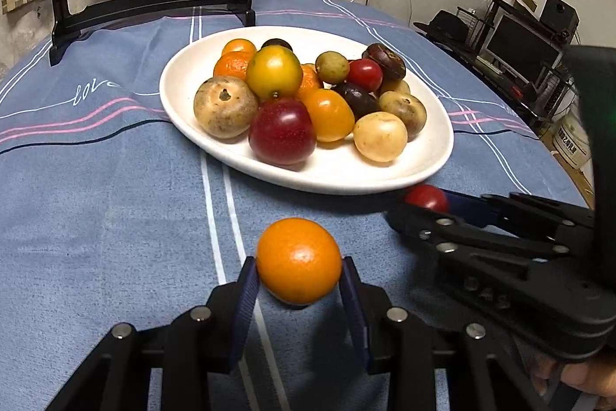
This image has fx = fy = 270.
- camera range to the blue tablecloth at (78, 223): 123 millimeters
- estimated width of the small orange fruit: 35 millimeters
- the small orange fruit depth value: 102 millimeters
